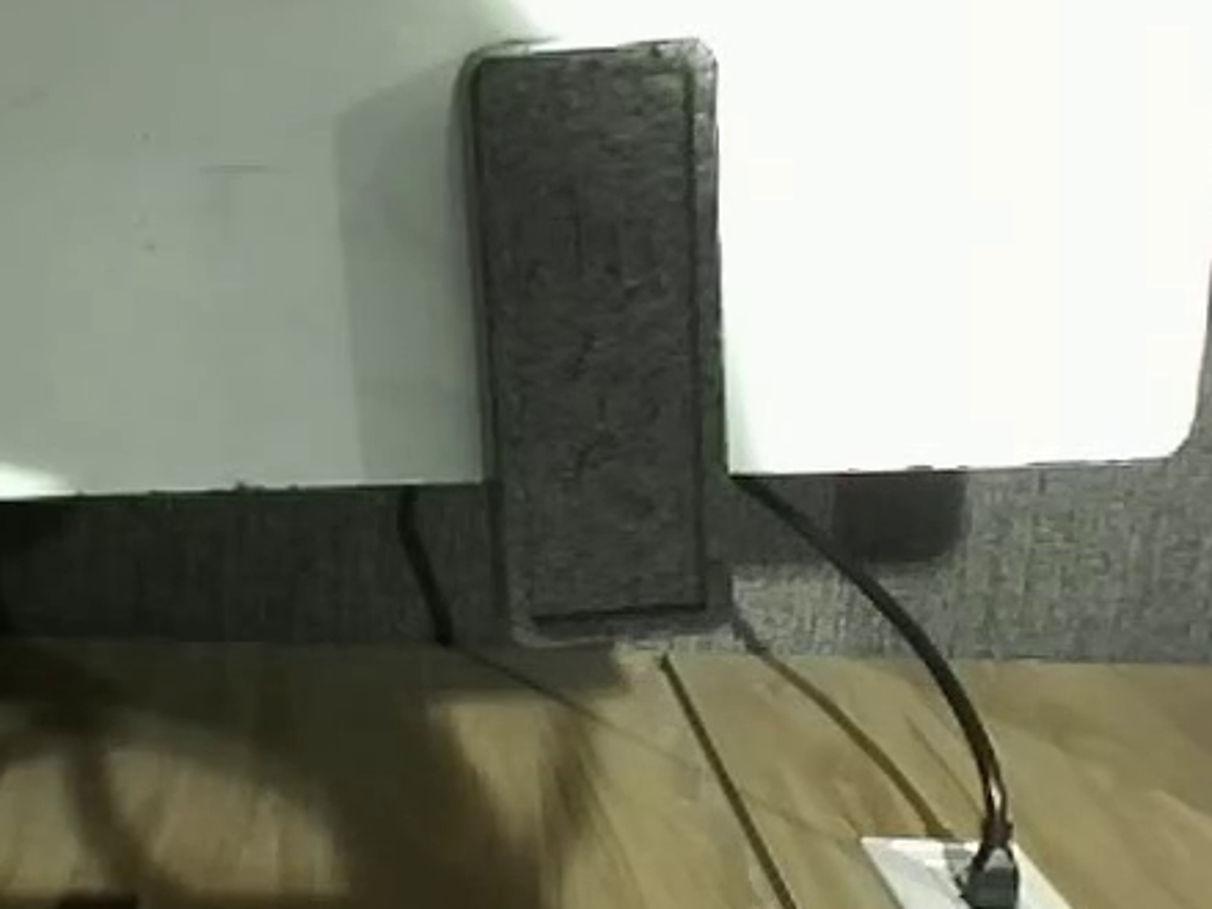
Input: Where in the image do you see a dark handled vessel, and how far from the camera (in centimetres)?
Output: not found
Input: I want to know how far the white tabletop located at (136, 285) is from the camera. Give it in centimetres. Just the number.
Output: 45.2
